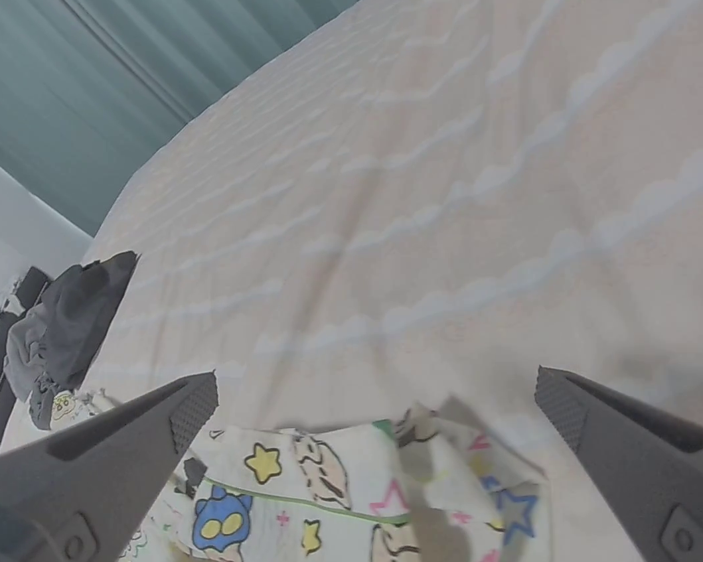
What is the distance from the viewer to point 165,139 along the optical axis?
1.637 meters

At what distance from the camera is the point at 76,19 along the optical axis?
1037 millimetres

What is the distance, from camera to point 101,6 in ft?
3.309

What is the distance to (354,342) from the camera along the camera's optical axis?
220mm

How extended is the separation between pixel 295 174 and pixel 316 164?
0.039 m

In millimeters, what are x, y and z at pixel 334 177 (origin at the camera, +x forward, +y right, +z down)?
(348, -19, -107)

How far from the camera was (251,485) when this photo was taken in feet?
0.668

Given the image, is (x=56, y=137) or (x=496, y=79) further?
(x=56, y=137)

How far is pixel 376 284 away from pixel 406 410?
88mm

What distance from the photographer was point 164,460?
0.248 feet

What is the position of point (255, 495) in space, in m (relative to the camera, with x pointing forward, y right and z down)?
(0.199, -0.059, 0.134)

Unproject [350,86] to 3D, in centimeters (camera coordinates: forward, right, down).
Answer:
(46.1, -0.4, -28.8)

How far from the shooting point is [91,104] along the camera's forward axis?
4.708ft

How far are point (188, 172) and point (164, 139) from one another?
1151 millimetres

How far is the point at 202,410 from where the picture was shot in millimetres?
96

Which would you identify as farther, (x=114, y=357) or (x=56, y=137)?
(x=56, y=137)

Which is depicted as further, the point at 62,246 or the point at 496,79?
the point at 62,246

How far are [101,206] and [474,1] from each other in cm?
265.8

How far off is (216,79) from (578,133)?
1649 mm

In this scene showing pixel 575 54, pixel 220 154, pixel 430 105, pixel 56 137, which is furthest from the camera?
pixel 56 137

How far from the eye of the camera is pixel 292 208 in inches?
14.45

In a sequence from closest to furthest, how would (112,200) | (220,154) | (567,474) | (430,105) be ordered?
(567,474) < (430,105) < (220,154) < (112,200)

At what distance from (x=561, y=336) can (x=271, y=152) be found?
47.8 cm
